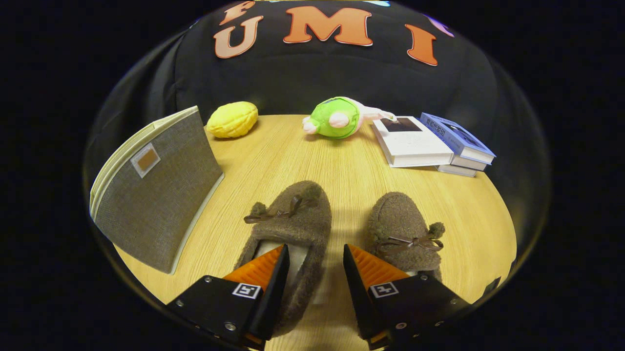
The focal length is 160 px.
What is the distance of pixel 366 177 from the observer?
0.300m

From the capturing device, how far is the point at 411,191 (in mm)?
268

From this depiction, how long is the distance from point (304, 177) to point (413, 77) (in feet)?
2.080

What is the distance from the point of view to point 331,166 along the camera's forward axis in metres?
0.326

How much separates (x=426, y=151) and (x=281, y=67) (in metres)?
0.633

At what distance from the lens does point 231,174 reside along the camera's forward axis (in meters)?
0.309

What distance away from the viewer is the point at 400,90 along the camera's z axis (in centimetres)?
47.7

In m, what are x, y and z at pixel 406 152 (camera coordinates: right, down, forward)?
(0.189, -0.071, 0.294)

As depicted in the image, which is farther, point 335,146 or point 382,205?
point 335,146

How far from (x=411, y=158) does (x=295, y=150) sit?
265 millimetres

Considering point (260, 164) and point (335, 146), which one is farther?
point (335, 146)

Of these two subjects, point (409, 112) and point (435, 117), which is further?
point (409, 112)

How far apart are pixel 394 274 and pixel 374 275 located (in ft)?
0.046

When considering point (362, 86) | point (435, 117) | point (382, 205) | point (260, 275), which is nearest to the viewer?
point (260, 275)

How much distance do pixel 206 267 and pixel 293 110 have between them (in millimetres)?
689

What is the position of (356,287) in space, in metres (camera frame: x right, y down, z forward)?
(0.026, 0.080, 0.081)

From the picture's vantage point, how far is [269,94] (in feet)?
1.901

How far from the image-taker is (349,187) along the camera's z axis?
0.279 meters

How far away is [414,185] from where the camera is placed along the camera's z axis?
27.9 cm

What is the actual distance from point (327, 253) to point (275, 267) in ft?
0.348

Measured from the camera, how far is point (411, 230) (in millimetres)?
142

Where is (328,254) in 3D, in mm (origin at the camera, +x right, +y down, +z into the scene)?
(15, 107, 186)

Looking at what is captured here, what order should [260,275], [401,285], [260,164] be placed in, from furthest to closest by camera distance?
[260,164] > [260,275] > [401,285]
